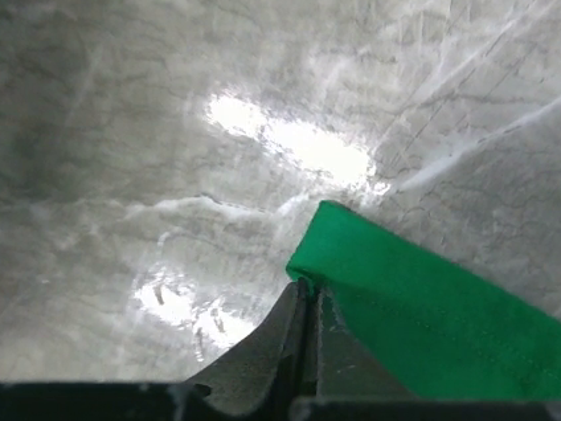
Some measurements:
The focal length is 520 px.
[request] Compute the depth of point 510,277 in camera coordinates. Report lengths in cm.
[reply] 15.1
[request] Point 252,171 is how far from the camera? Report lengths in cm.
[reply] 16.9
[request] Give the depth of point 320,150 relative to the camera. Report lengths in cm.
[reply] 16.3
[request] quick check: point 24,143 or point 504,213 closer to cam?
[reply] point 504,213
